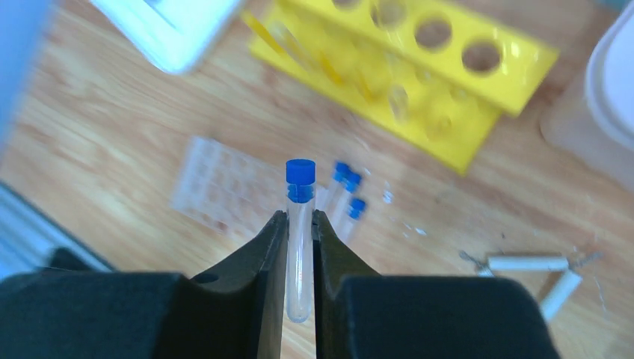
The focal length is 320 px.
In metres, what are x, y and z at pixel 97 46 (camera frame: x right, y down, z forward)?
(-0.265, -0.160, 0.389)

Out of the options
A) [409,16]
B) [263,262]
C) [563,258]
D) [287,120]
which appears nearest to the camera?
[263,262]

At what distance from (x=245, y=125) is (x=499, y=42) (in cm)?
23.3

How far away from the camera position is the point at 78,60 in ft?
1.307

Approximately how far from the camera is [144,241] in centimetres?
36.6

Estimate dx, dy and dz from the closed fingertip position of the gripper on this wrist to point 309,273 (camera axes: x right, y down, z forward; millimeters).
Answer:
(4, 27, 7)

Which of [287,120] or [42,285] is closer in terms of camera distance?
[42,285]

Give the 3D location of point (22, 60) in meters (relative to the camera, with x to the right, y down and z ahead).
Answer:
(-0.401, -0.160, 0.438)

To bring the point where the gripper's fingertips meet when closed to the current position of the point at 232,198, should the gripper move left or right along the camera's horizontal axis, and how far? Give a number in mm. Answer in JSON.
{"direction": "left", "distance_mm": 78}

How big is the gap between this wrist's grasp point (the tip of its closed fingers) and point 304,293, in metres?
0.038

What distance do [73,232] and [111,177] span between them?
0.090 meters

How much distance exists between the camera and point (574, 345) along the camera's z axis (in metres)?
0.249

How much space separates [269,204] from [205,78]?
155 millimetres

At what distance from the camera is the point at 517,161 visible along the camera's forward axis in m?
0.262

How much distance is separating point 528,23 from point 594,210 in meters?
0.158

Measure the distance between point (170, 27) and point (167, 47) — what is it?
2.2 cm

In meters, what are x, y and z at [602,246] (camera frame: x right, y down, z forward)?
(0.222, 0.053, 0.245)

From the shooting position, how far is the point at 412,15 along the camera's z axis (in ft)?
0.653

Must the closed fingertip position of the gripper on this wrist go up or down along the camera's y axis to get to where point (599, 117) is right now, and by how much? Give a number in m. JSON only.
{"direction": "up", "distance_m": 0.045}

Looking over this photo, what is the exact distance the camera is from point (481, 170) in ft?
0.884

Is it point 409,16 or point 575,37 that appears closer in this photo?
point 409,16

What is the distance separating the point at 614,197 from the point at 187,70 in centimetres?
40.0

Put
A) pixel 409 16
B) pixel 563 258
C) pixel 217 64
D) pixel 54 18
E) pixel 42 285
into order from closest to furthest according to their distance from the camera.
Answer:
pixel 42 285 < pixel 409 16 < pixel 563 258 < pixel 217 64 < pixel 54 18

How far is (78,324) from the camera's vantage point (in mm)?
30

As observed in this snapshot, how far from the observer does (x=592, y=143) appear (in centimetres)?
19.3

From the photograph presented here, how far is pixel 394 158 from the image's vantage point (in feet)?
0.951

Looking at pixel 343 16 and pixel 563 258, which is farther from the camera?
pixel 563 258
